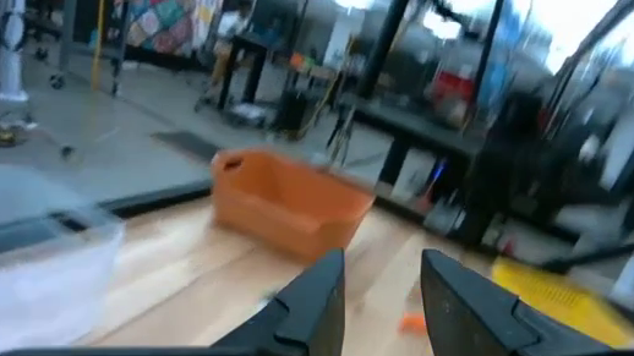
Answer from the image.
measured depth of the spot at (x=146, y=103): 166.7 in.
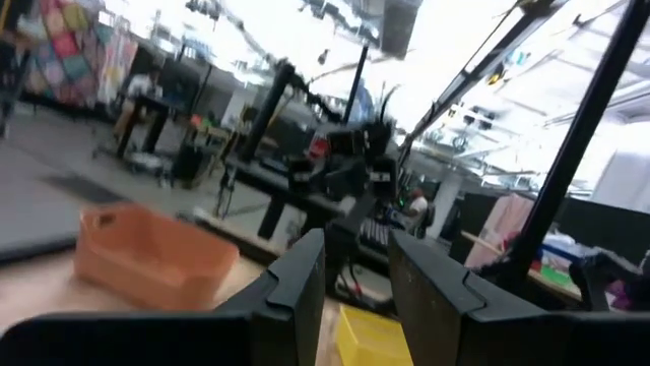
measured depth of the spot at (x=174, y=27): 183.6 in.
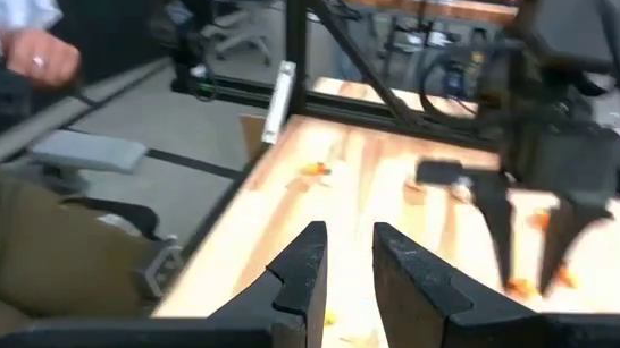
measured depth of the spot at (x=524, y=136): 9.9 in.
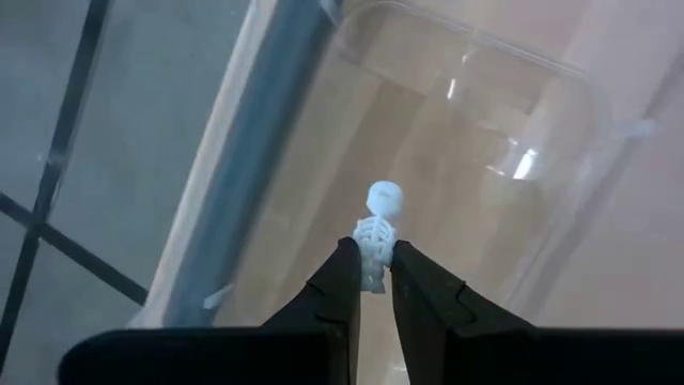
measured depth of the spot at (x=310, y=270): 6.9 in.
